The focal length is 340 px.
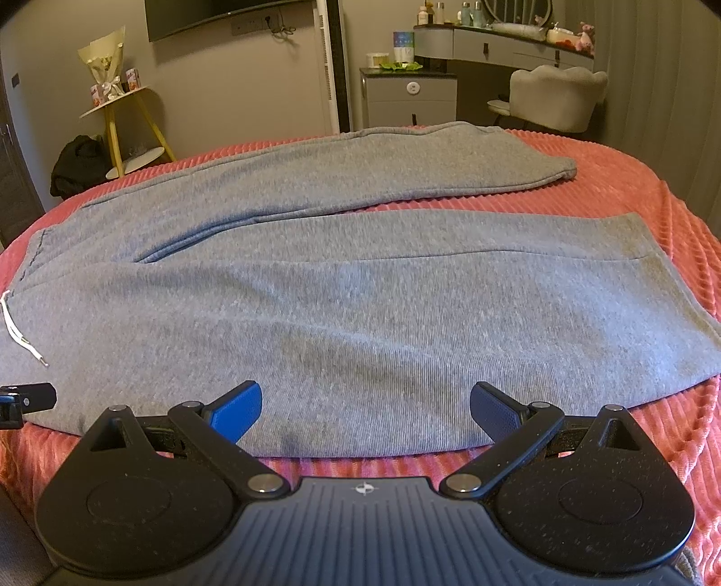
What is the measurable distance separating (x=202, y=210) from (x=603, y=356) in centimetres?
44.4

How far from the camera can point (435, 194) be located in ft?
1.220

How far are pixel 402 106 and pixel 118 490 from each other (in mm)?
1557

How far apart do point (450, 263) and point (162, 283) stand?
26.3cm

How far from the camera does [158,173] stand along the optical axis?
19.82 inches

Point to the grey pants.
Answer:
(342, 325)

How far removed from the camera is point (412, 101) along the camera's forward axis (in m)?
1.260

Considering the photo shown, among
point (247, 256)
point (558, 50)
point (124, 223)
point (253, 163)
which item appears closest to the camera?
point (247, 256)

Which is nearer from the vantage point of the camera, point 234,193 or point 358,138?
point 234,193

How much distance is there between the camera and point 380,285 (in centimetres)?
26.7

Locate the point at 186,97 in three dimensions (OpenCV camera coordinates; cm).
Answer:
(-106.9, -126.4, 147.9)

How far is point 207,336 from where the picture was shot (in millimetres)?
231

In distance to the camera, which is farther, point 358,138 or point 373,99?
point 373,99

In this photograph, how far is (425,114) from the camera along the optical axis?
130.3 cm

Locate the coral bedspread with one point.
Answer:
(653,432)

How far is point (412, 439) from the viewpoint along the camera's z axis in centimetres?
17.8

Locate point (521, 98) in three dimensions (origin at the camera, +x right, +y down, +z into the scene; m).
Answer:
(0.646, -0.901, 1.117)

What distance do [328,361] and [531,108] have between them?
1458mm

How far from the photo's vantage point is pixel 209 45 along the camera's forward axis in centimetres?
129.0
